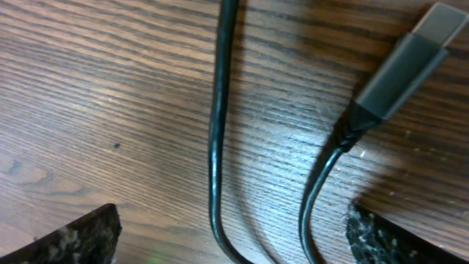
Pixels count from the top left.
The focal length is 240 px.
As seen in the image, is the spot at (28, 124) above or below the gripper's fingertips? Above
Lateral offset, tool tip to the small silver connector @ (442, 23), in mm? Right: 50 mm
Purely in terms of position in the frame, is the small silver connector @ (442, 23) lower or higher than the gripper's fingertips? Higher
